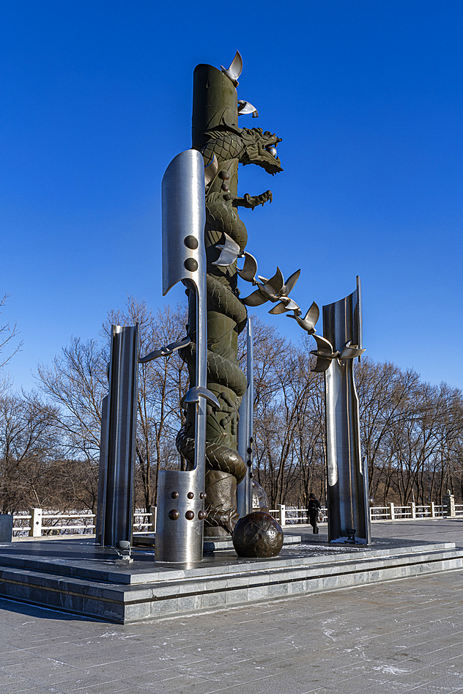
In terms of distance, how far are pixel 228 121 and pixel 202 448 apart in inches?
283

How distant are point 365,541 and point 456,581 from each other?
1.92 m

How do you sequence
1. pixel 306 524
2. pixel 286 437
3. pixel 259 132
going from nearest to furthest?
pixel 259 132
pixel 306 524
pixel 286 437

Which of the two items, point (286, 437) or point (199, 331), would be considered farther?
point (286, 437)

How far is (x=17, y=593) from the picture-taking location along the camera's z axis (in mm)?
7601

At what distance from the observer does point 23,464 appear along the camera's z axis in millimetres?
28941

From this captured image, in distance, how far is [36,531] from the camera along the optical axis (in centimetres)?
1711

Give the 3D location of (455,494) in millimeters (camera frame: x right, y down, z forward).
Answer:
(25327, 16663, 67561)

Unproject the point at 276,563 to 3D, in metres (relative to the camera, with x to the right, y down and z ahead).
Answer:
(0.63, 3.04, 8.39)

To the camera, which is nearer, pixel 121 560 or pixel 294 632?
pixel 294 632

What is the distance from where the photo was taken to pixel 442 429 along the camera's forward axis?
42379 millimetres

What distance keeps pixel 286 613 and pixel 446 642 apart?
1852 millimetres

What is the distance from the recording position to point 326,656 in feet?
16.1

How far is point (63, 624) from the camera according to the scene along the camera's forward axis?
610 cm

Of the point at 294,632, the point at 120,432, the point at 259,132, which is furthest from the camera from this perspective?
the point at 259,132

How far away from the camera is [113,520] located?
10453 mm

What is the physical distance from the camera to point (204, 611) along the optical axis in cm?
673

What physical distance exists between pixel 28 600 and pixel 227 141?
9.18 meters

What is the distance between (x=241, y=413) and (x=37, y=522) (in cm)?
821

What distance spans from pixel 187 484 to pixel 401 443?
36541mm

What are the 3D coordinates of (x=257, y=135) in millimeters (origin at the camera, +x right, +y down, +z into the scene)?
(571, -4641, 13062)

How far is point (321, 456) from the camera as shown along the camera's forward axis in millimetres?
36255

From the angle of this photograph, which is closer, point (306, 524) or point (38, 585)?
point (38, 585)
